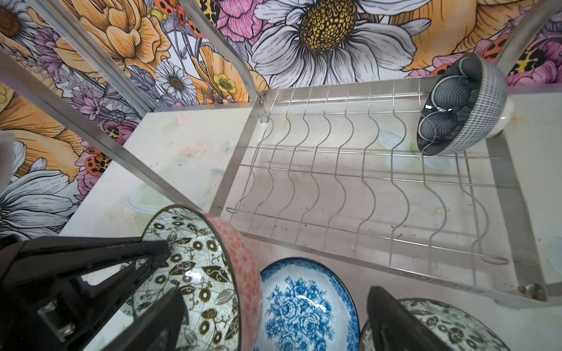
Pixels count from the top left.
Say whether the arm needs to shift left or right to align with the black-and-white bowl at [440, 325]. right
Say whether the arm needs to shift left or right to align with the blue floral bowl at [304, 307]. right
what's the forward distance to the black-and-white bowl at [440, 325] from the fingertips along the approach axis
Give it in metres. 0.048 m
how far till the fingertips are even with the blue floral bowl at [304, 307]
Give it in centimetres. 9.0 cm
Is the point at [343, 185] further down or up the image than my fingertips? up
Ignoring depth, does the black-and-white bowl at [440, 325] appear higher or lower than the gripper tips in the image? lower
